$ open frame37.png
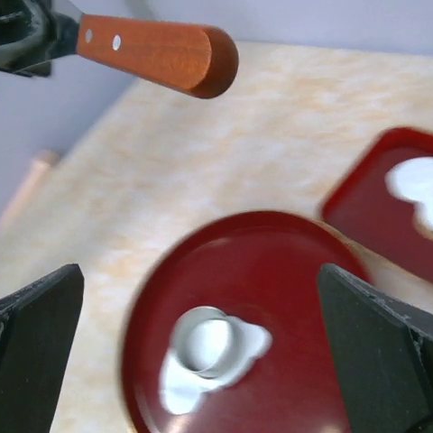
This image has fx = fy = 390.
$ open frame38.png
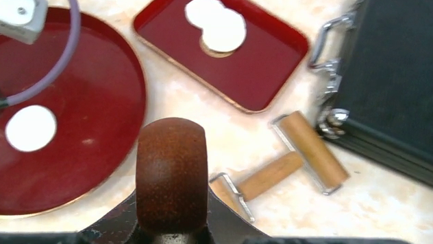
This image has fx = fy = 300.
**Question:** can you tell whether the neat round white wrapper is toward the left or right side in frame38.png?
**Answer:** left

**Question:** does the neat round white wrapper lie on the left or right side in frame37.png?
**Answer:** right

